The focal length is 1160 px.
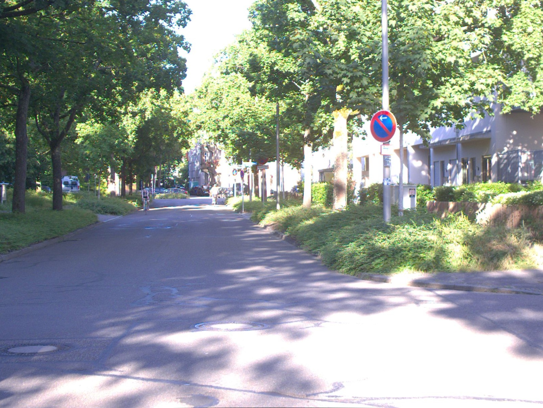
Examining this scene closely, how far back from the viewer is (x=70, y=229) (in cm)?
3696

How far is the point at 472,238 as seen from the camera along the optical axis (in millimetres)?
19790

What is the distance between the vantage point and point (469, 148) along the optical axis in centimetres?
5277

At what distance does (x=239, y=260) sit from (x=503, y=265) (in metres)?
5.34

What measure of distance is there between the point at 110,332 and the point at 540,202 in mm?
18521

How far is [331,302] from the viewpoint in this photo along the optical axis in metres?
14.2

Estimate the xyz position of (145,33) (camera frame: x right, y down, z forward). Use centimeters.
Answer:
(-410, -547, 3769)

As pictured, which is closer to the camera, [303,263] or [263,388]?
[263,388]

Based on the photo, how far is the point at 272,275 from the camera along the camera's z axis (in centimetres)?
1869

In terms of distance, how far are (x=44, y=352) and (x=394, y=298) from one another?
5715 millimetres

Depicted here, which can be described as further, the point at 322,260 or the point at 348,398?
the point at 322,260

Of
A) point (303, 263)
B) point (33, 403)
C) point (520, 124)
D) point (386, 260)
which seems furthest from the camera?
point (520, 124)

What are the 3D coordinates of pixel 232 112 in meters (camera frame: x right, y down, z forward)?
(-2.39, -5.50, 70.67)

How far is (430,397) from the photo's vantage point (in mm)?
8170

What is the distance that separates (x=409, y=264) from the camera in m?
19.5

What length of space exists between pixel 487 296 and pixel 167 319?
4.68 m

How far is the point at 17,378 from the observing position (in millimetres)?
9088

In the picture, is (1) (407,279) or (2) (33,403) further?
(1) (407,279)

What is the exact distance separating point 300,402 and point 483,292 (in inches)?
321

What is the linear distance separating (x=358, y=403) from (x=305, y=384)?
0.86 meters

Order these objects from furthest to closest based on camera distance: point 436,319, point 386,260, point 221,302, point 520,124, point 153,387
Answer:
point 520,124
point 386,260
point 221,302
point 436,319
point 153,387

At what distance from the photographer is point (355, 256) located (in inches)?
826

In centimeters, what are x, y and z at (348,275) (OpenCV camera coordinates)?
(125, 115, 1880)
